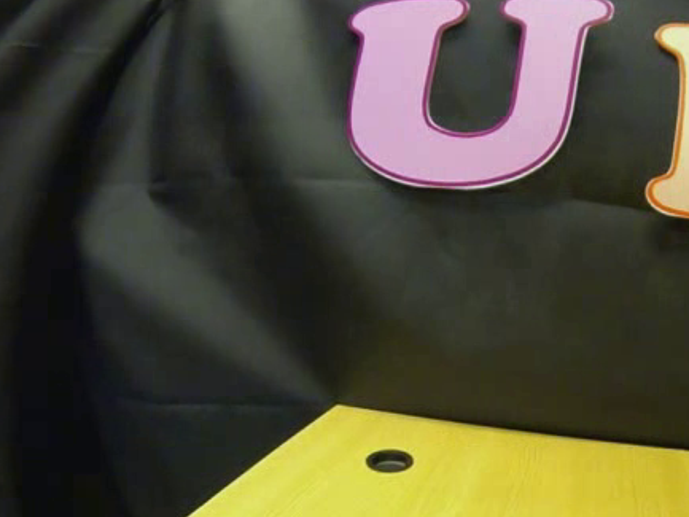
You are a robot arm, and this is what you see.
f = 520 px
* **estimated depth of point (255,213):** 67.3 centimeters.
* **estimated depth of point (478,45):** 55.4 centimeters.
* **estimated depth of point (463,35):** 56.0 centimeters.
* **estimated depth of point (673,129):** 47.8 centimeters.
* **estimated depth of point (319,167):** 63.6 centimeters.
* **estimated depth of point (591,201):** 52.1 centimeters.
